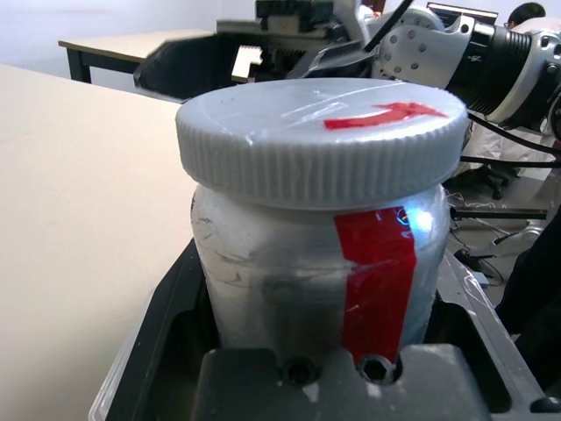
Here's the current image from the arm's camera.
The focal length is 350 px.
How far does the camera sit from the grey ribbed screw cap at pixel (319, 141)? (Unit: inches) That's 2.2 inches.
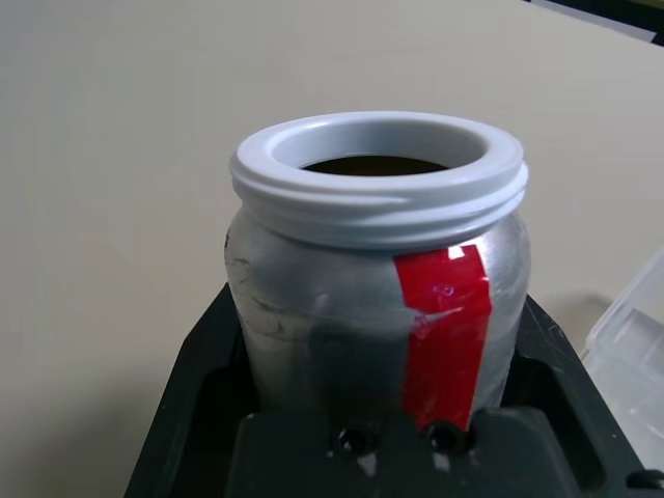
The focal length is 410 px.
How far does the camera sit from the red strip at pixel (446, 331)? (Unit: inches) That's 2.6 inches.
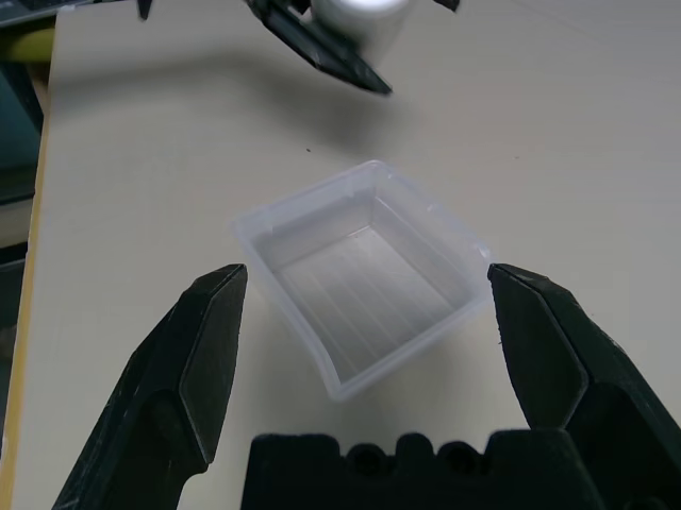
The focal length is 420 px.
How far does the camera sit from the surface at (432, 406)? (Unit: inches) That's 7.3 inches.
